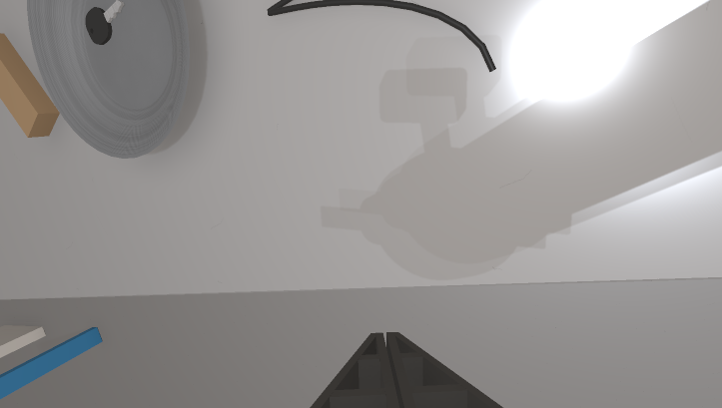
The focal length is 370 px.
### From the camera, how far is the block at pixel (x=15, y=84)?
The block at pixel (x=15, y=84) sits about 14.4 inches away.

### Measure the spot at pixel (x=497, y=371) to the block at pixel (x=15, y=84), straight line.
It's about 42.9 inches.

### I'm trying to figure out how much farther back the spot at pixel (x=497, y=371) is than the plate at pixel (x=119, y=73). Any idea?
Around 26.1 inches, I think.

